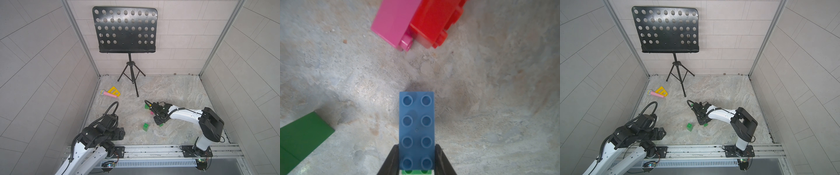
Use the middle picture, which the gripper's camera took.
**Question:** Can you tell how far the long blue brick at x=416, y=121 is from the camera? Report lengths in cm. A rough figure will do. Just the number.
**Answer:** 9

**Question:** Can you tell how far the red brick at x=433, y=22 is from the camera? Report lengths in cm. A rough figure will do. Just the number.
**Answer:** 6

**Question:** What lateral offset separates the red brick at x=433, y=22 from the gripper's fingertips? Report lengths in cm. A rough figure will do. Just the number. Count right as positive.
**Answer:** 1

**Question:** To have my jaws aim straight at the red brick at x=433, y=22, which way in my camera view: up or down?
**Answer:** up

